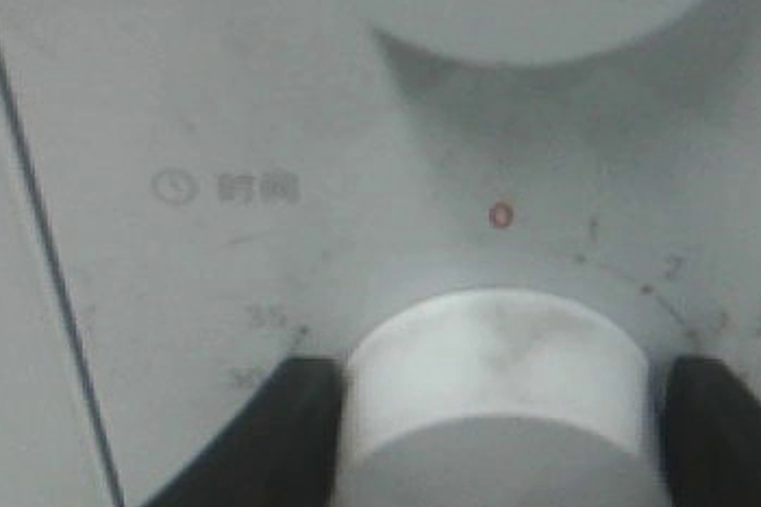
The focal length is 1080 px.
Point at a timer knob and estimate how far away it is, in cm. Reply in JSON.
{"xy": [496, 505], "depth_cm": 10.8}
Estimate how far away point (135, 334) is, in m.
0.117
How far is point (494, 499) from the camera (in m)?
0.108
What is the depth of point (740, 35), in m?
0.097
